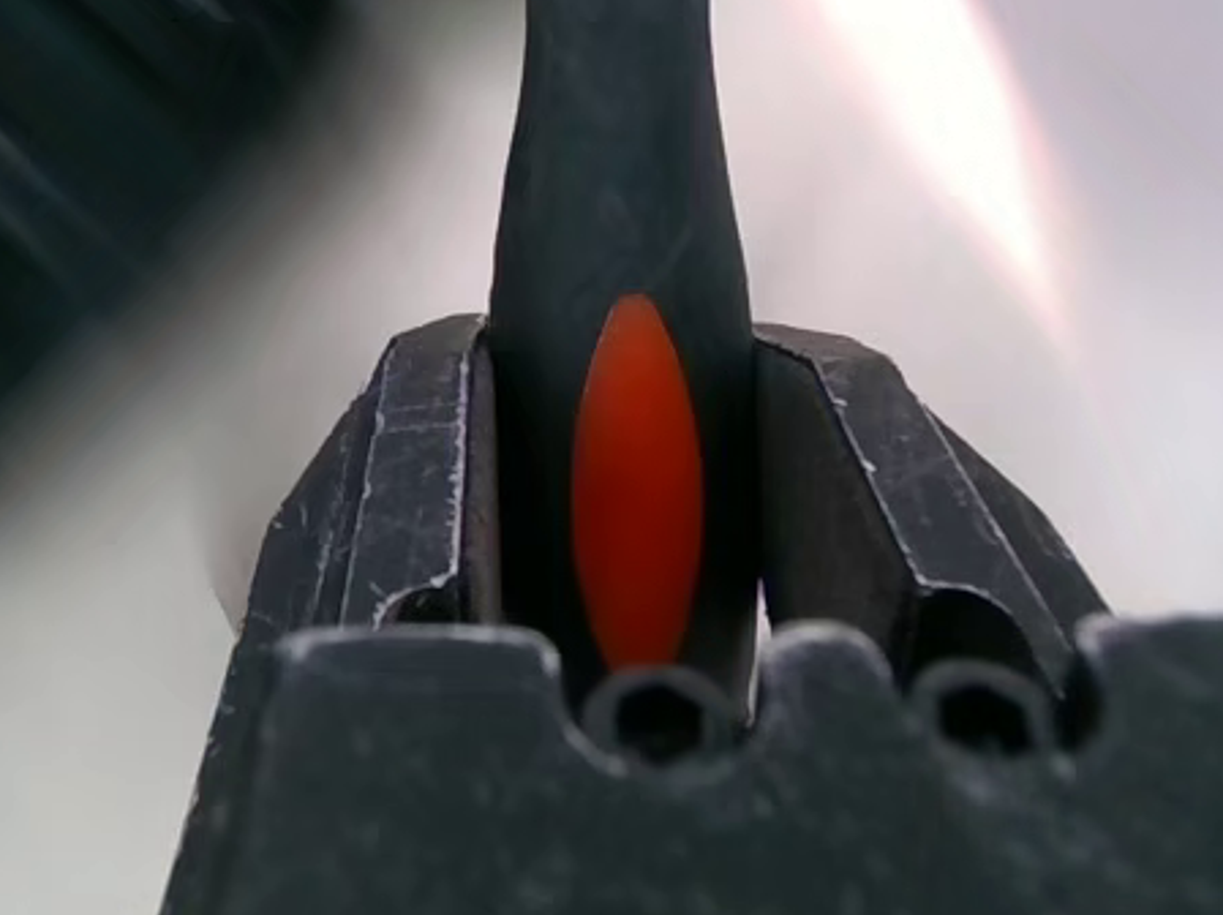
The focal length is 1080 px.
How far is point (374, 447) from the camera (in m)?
0.073
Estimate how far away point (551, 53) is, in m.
0.091
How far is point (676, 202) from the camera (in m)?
0.087
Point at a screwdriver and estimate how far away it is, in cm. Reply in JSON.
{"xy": [616, 325], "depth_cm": 8.6}
